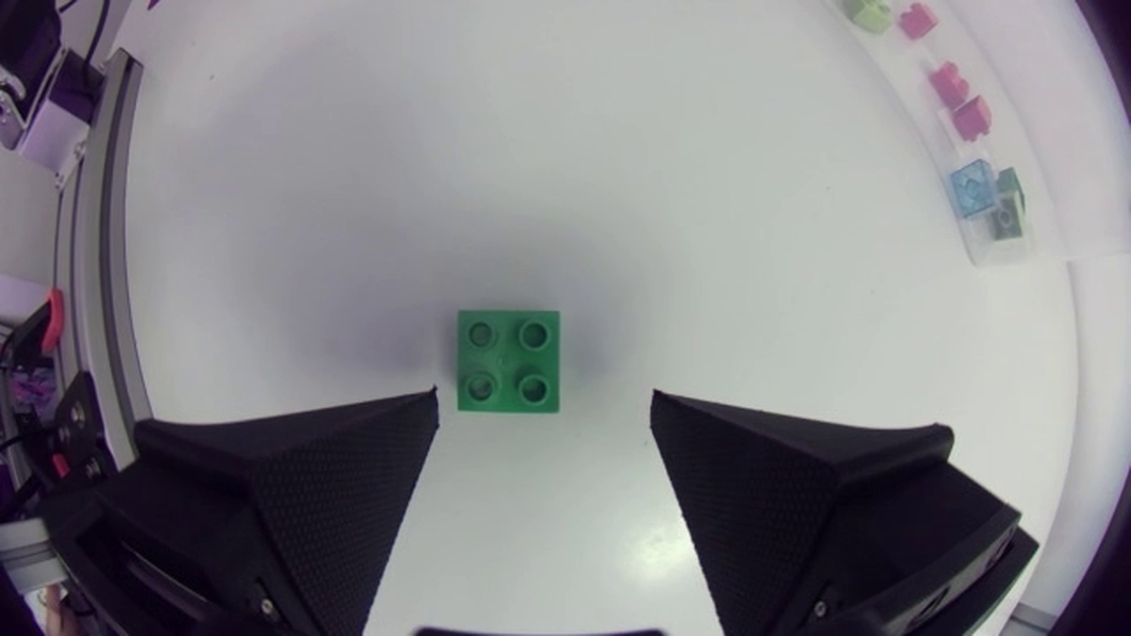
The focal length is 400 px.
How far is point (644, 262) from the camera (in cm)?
14.4
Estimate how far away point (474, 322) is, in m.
0.12
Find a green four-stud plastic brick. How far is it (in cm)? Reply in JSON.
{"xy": [509, 361], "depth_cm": 12.1}
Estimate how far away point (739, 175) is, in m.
0.15
